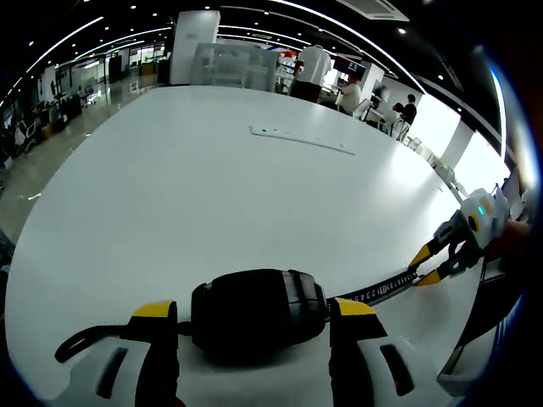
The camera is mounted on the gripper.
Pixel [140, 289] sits 127 millimeters from the camera.
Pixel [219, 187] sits 230 millimeters from the camera.
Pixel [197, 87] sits 608 millimeters from the camera.
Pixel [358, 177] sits 343 millimeters from the camera.
